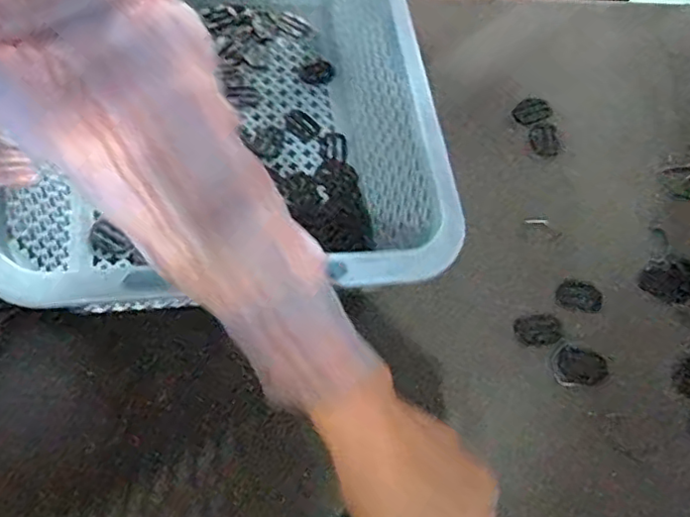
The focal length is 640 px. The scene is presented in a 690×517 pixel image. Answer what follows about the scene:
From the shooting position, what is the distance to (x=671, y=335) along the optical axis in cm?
48.1

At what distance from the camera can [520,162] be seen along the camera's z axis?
22.11 inches

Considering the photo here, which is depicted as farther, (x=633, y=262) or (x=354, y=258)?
(x=633, y=262)

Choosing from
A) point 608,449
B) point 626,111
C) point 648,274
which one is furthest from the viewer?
point 626,111

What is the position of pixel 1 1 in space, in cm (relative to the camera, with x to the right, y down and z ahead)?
(-12.1, -9.1, 22.4)

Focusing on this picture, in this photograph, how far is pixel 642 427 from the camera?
0.455 meters

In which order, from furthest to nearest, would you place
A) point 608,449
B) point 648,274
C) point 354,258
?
point 648,274 → point 608,449 → point 354,258

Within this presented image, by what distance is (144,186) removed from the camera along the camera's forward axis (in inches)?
10.87

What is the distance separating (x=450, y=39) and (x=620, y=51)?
0.158 meters

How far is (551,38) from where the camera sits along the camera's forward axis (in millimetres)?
616

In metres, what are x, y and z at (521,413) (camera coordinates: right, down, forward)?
(0.129, 0.113, 0.466)

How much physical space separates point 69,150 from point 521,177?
39.0 cm

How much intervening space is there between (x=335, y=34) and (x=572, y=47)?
22.7cm

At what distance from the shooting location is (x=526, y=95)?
0.590 m

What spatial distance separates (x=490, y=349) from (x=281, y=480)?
7.18 inches

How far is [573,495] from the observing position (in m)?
0.441

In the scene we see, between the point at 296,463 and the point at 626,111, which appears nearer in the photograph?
the point at 296,463

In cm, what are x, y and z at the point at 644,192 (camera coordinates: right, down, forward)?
(25.5, -5.6, 54.2)

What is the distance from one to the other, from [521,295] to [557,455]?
12.2 cm

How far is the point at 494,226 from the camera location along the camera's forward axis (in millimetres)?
532

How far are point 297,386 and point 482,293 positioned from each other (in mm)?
243

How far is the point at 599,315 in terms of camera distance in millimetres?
493

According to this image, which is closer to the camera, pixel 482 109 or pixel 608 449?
pixel 608 449
